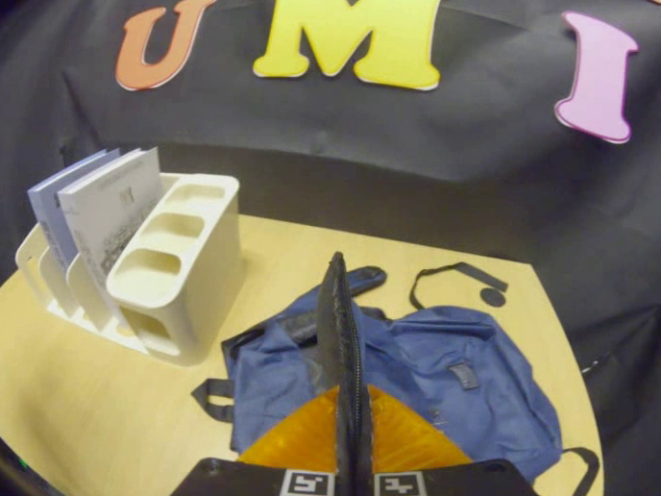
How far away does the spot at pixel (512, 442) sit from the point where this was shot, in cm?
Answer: Roughly 26.6 cm.
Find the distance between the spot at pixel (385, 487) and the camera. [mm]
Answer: It's 57 mm away.
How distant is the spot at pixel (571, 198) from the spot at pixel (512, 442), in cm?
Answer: Roughly 55.5 cm.
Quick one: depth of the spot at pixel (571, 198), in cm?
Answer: Somewhere near 52.6 cm.
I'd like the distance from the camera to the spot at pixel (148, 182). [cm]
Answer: It's about 43.4 cm away.
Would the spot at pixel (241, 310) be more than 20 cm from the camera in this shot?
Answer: Yes
